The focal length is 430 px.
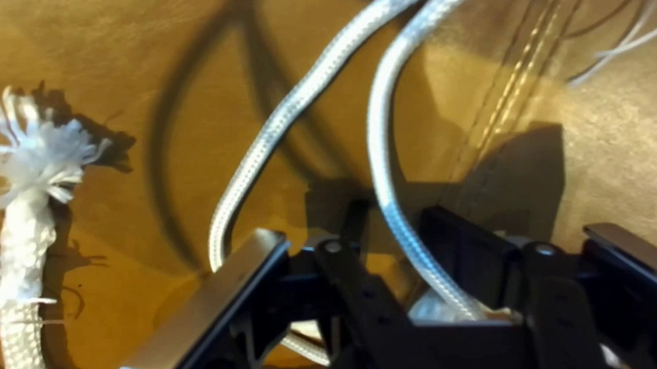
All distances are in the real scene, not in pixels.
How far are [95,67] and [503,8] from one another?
13.1 cm

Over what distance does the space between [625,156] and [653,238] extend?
0.033 metres

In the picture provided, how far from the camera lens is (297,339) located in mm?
179

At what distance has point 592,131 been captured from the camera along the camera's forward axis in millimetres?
136

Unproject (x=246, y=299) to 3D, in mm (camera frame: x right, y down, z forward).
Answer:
(-20, 27, 102)

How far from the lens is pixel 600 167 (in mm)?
140

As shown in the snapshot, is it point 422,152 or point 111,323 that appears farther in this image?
point 111,323

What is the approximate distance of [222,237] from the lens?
165mm

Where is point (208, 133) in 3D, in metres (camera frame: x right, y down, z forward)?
(-0.042, -0.018, 0.148)

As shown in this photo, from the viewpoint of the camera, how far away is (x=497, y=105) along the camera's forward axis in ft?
0.446

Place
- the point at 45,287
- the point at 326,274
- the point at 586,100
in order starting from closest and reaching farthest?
the point at 326,274
the point at 586,100
the point at 45,287

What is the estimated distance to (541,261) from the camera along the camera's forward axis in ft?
0.372

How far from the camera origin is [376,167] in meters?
0.146

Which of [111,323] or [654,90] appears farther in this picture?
[111,323]

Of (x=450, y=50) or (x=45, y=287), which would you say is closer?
(x=450, y=50)

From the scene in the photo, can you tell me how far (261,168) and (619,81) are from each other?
0.116 metres

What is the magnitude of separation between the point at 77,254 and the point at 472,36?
0.171 metres

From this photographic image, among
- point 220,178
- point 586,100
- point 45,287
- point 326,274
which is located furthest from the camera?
point 45,287

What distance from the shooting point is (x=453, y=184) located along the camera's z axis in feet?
0.490

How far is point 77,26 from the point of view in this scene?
0.137 m

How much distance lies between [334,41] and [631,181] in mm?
106

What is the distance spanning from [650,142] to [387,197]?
8.3 centimetres

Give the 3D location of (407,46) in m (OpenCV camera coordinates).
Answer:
(0.024, -0.042, 0.130)
